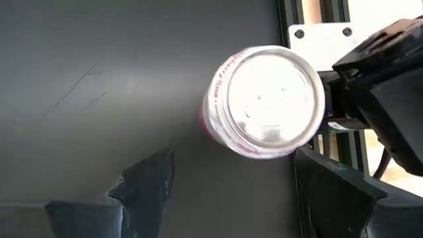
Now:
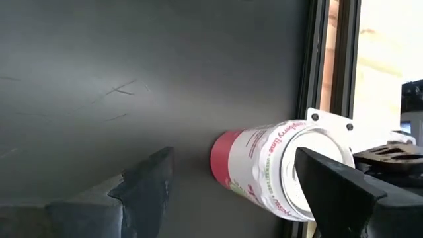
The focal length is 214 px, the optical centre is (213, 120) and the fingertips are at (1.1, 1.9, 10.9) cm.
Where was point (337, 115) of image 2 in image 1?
[328, 23]
